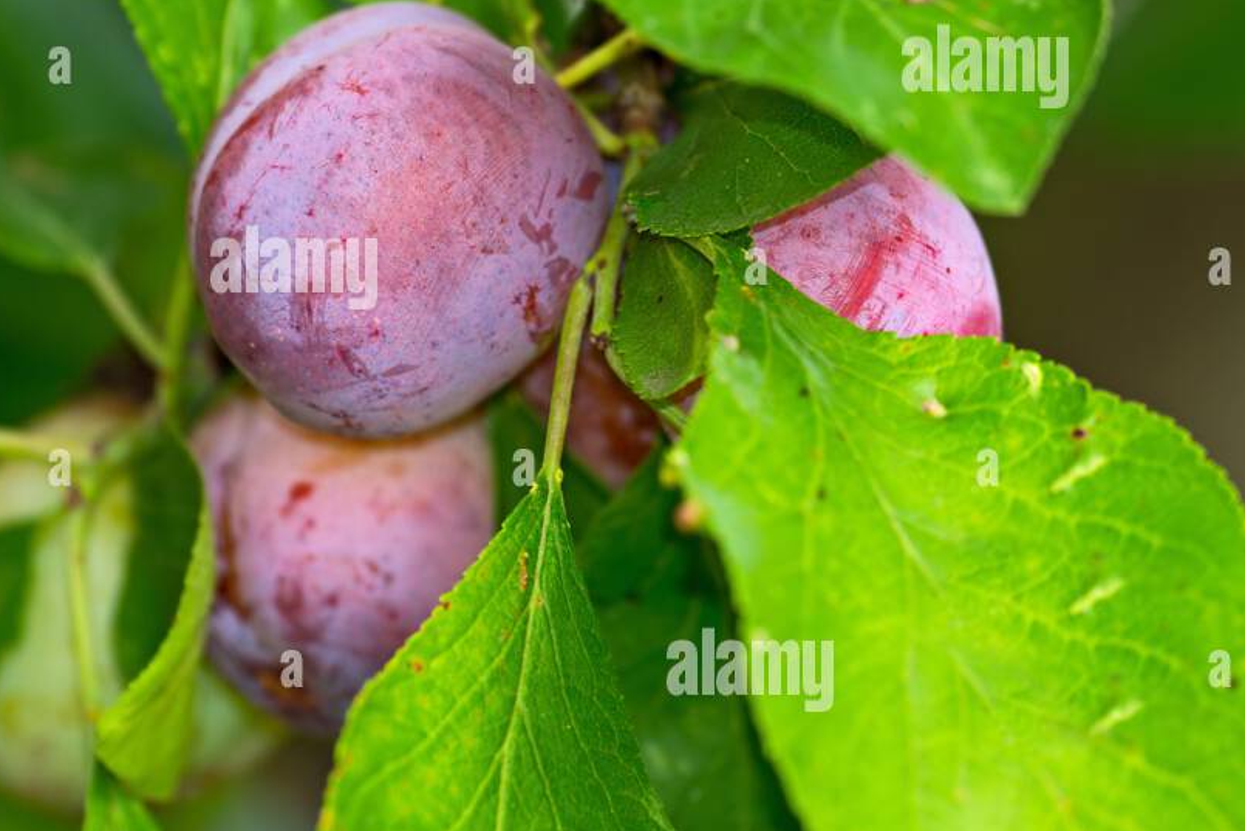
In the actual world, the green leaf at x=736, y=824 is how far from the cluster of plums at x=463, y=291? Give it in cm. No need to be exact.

7

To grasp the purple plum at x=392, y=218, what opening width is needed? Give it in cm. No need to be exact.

4

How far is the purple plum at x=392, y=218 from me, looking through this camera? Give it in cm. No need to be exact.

28

